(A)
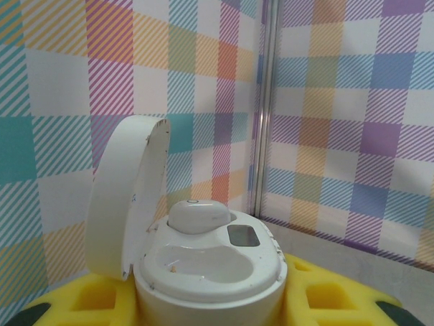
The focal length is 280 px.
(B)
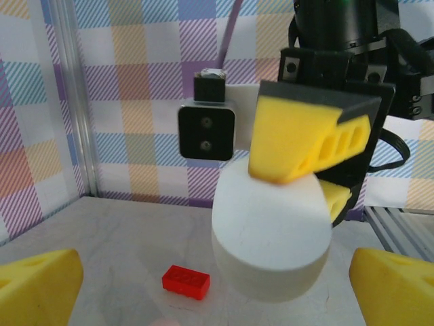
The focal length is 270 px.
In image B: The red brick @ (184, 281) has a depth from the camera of 0.382 meters.
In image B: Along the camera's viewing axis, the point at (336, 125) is 0.103 meters out.
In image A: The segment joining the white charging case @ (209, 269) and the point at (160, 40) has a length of 0.551 meters.
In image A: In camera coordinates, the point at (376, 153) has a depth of 0.782 meters.
